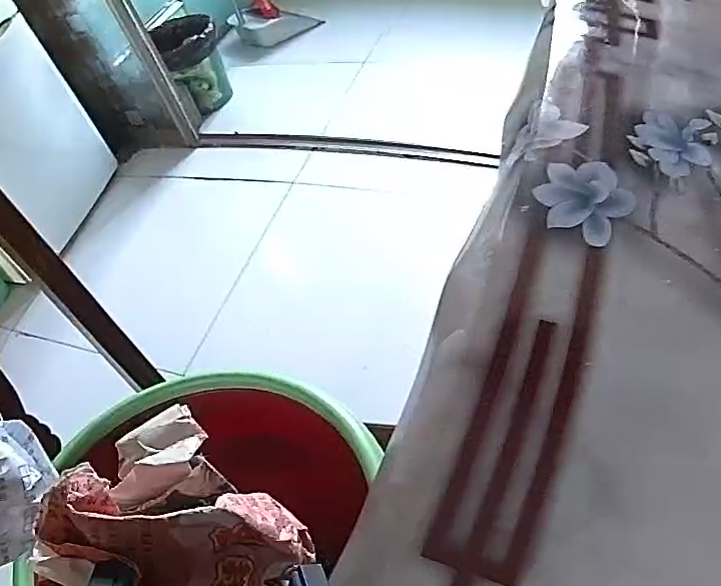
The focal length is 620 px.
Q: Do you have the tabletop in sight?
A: Yep.
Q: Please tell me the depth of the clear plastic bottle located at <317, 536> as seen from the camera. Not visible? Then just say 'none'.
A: none
